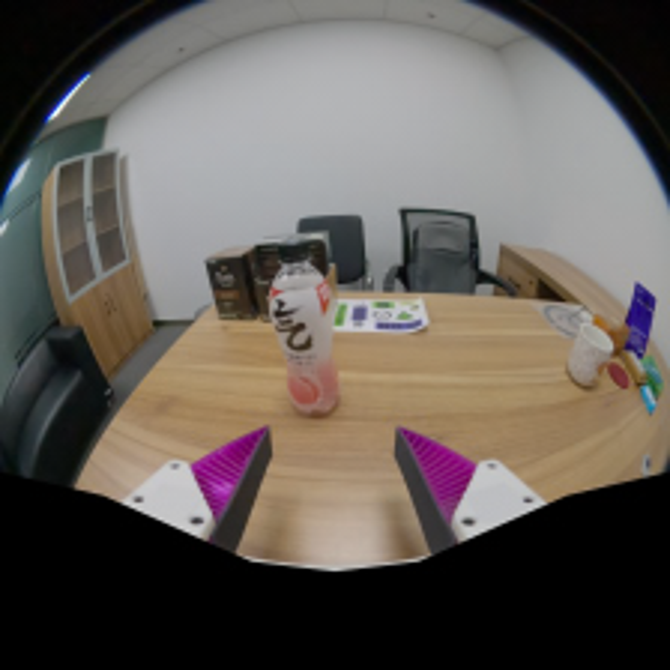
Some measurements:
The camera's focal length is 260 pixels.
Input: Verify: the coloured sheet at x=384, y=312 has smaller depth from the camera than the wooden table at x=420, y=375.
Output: No
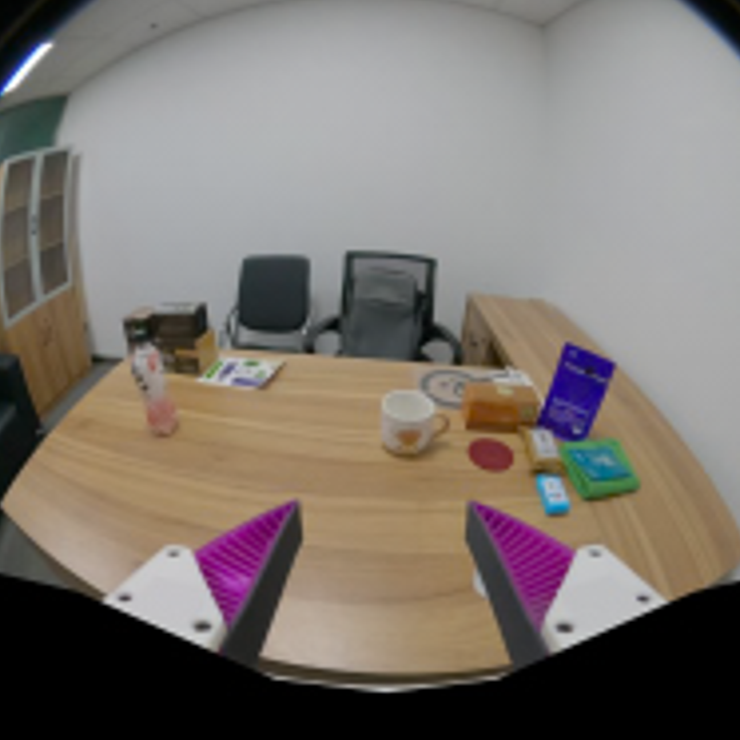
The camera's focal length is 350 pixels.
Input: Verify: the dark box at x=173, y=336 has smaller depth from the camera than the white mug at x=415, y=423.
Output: No
